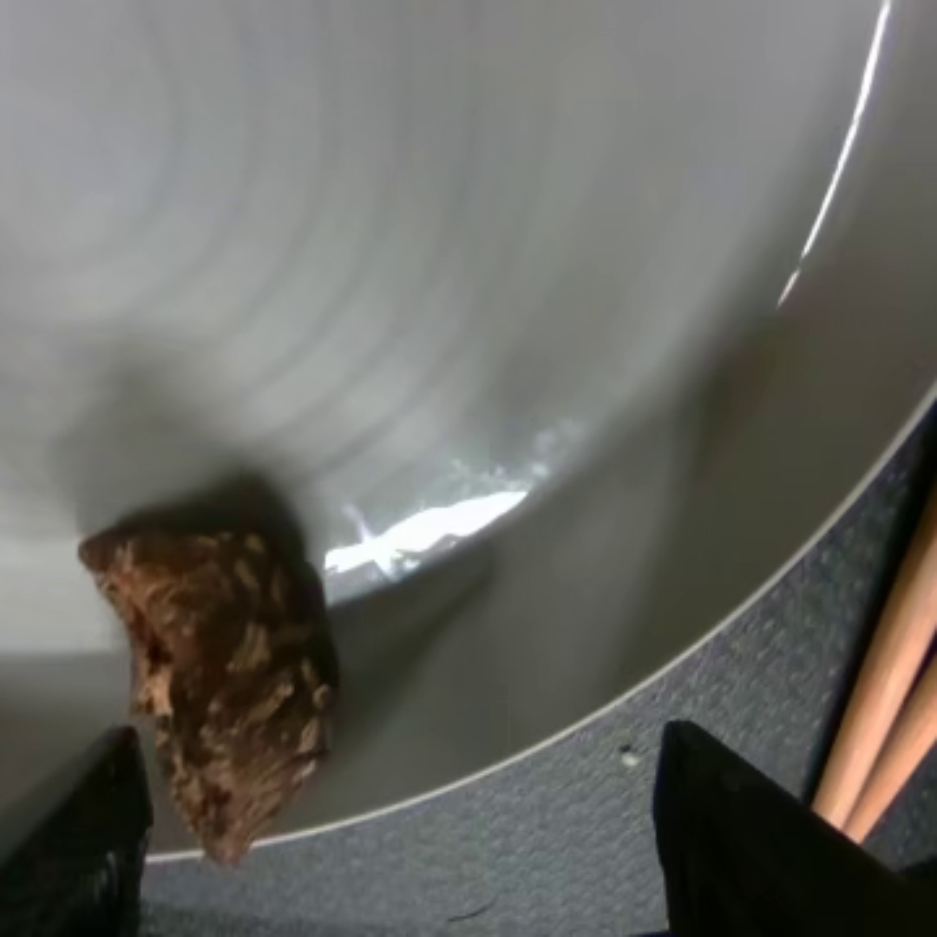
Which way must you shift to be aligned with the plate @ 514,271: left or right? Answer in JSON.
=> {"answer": "right"}
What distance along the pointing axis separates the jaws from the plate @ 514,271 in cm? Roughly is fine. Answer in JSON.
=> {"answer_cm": 2}
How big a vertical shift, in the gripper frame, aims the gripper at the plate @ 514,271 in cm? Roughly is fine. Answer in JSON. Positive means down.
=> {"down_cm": -5}
